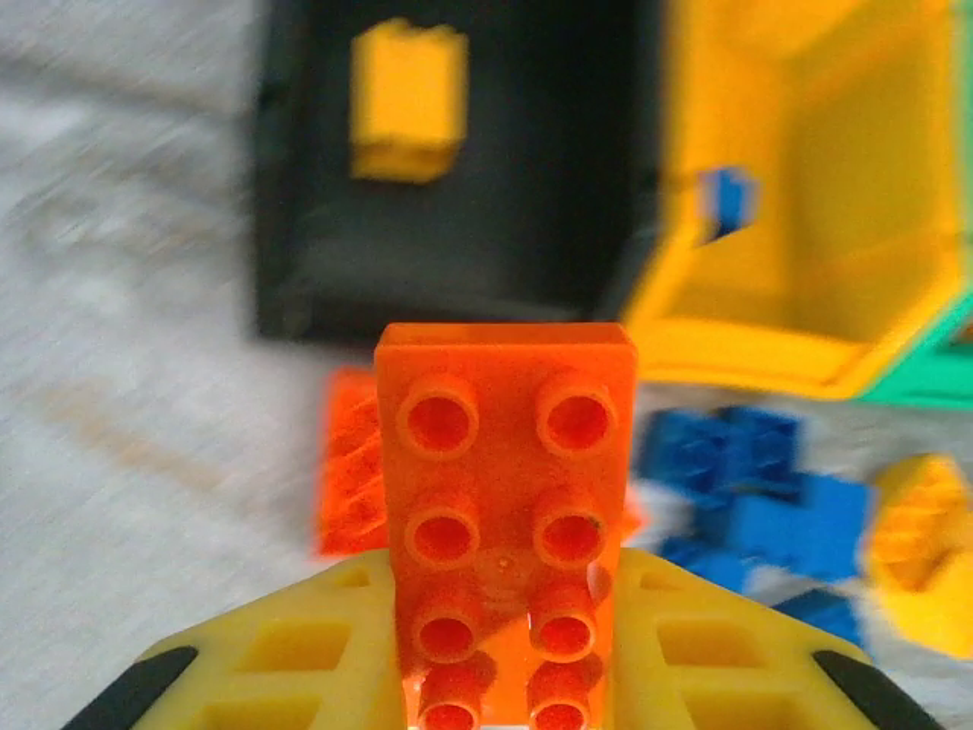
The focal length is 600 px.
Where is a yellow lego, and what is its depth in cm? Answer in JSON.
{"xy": [920, 540], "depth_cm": 26.9}
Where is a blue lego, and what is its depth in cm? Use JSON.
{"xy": [684, 452], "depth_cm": 23.9}
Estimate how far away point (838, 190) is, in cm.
25.7
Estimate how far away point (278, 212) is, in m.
0.156
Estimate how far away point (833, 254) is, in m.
0.256
